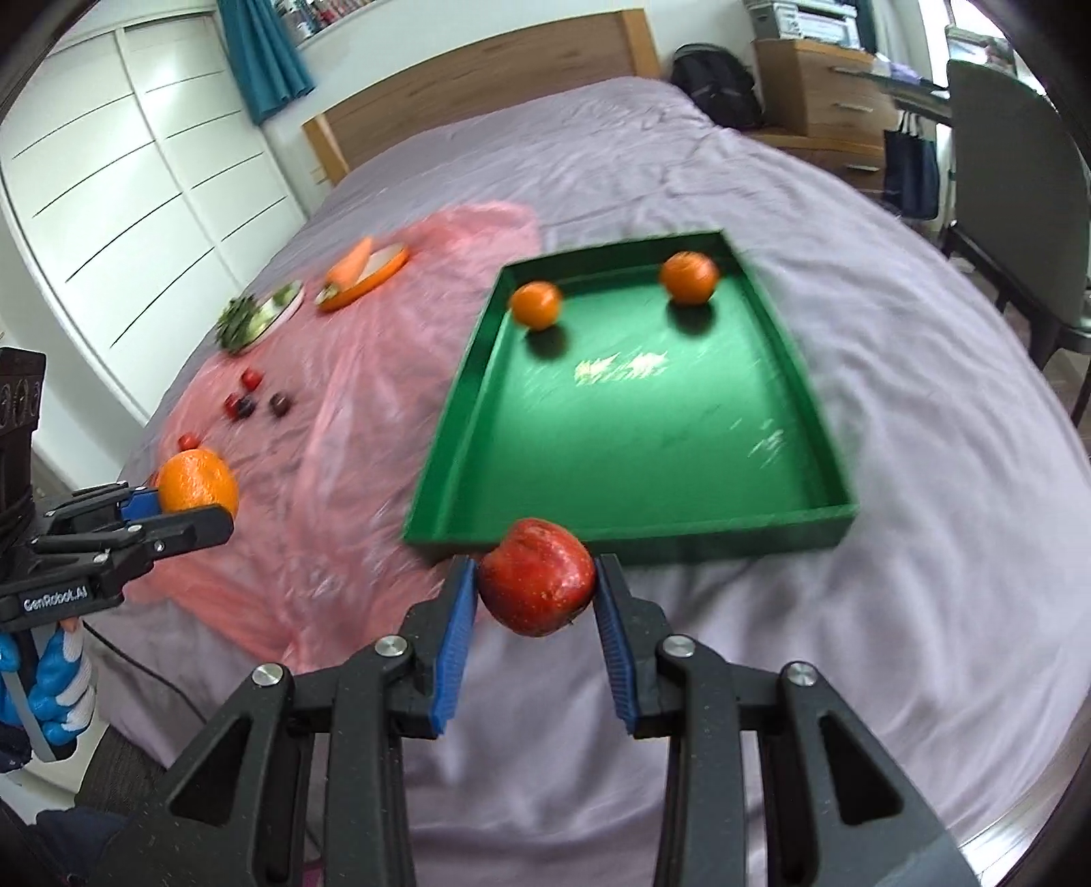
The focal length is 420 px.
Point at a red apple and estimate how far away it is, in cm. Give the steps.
Pixel: (536, 580)
Edge pixels: (499, 621), (575, 536)
Size in the image = sqrt((575 - 499)**2 + (621 - 536)**2) = 114 px
Real size ~ 3.1 cm
Distance from the camera = focal length * real size / size in the image = 420 * 3.1 / 114 = 11.4 cm
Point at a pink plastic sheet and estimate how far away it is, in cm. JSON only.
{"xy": [316, 574], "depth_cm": 23.7}
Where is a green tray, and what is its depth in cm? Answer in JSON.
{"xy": [668, 432], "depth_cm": 23.4}
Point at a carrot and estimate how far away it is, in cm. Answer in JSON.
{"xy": [350, 266], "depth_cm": 57.4}
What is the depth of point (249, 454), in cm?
37.9
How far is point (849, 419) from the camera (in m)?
0.191
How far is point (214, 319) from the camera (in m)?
1.189
